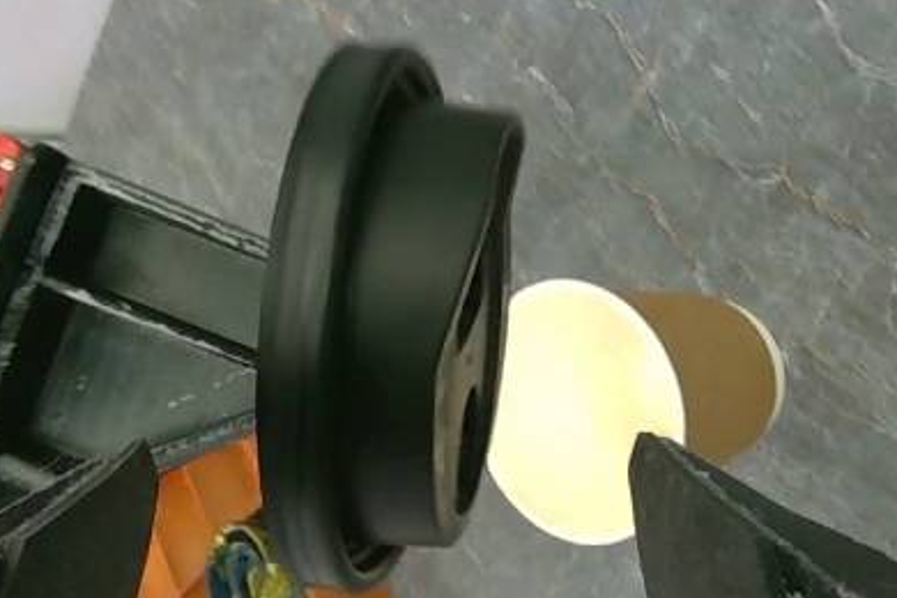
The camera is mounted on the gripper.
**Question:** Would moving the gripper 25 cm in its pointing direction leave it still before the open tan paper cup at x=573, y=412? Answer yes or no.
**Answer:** no

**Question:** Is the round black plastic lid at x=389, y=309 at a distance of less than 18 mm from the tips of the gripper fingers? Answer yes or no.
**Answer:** no

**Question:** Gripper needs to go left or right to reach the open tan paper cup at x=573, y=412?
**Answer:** right

